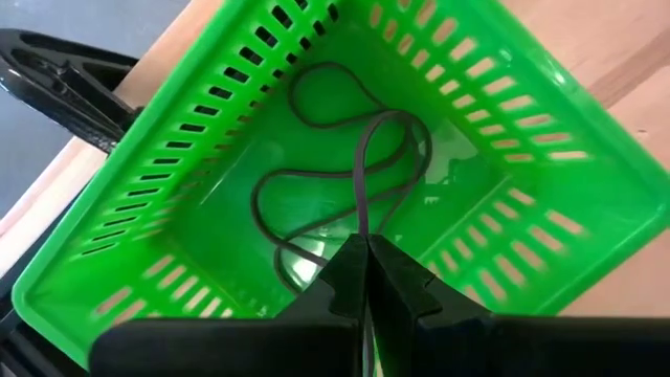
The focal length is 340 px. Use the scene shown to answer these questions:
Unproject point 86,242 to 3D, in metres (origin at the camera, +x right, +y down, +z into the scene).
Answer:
(-0.079, 0.016, 0.105)

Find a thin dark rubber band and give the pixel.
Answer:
(360, 179)

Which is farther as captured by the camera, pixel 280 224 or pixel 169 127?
pixel 280 224

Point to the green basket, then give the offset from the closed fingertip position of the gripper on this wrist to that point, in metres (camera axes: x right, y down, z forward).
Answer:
[188,189], offset (-0.069, -0.020, 0.025)

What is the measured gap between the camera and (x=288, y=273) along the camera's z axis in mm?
149

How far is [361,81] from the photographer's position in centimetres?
13.0

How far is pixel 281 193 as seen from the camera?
143 millimetres

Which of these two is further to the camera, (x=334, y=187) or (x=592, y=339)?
(x=334, y=187)

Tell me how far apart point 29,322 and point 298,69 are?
0.393 feet

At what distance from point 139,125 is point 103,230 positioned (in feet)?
0.14

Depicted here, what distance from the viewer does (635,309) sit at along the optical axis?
0.14 m

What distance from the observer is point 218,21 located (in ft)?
0.26

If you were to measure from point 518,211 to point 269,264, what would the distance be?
10.2cm

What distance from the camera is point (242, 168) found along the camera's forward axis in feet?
0.47

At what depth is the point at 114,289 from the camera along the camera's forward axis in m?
0.12

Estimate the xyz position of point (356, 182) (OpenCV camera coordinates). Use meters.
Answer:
(0.008, -0.003, 0.137)

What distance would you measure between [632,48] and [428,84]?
7.5 cm

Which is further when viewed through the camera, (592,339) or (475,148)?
(475,148)

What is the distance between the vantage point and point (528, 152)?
110mm
